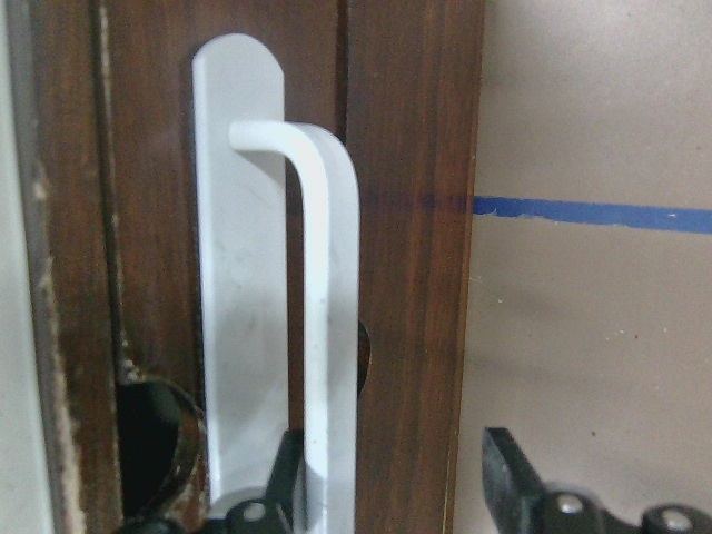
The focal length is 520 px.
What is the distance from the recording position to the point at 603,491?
0.249 metres

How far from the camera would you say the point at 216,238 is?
0.428 ft

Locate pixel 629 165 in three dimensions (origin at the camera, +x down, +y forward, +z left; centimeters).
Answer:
(-4.4, 22.5, -11.8)

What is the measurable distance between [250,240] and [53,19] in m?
0.064

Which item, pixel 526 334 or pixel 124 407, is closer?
pixel 124 407

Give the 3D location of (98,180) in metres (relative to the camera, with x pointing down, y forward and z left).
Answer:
(-0.018, 0.109, 0.055)

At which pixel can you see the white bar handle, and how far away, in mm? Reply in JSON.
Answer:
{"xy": [323, 312], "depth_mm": 123}

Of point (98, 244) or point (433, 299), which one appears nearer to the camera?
point (98, 244)

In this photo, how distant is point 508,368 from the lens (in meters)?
0.270

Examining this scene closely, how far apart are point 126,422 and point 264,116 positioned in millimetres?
84

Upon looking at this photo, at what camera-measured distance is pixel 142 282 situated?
120mm

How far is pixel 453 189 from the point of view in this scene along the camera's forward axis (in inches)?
9.62

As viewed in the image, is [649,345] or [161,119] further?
[649,345]

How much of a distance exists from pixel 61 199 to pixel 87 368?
37mm

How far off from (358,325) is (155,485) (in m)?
0.088

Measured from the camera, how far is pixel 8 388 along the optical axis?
0.351 feet

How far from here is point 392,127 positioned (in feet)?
0.644

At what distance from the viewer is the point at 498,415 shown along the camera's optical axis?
0.276 meters
